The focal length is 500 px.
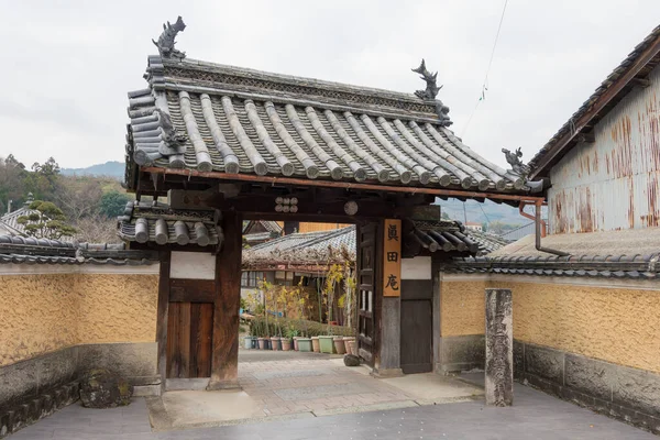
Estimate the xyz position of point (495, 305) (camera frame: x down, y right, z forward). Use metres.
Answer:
(1.27, 2.47, 7.45)

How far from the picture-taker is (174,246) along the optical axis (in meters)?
7.89

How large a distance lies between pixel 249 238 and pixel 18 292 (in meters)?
26.7

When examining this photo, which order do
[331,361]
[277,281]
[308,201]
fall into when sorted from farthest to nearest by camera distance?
[277,281] → [331,361] → [308,201]

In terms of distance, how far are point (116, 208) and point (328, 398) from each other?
163ft

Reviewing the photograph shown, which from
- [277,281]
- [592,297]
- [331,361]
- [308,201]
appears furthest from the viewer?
[277,281]

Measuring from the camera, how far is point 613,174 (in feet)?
32.4

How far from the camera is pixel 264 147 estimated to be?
740 centimetres

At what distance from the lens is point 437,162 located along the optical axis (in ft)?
27.2

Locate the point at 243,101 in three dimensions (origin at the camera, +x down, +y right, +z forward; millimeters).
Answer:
(-2160, -1577, 9109)

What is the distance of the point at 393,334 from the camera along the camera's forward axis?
9031 millimetres

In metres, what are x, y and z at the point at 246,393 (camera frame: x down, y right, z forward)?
(2.73, -1.31, 7.86)

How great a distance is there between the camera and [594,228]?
1027cm

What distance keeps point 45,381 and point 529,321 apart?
24.6ft

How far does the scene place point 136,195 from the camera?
8891 millimetres

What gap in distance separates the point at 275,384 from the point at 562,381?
464 cm

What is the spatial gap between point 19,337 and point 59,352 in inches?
34.0

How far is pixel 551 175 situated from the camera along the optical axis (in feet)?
38.1

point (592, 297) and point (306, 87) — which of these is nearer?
point (592, 297)

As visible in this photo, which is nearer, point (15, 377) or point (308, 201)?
point (15, 377)

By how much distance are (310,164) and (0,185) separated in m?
47.1

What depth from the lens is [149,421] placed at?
6.33 meters

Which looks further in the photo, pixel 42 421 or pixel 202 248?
pixel 202 248
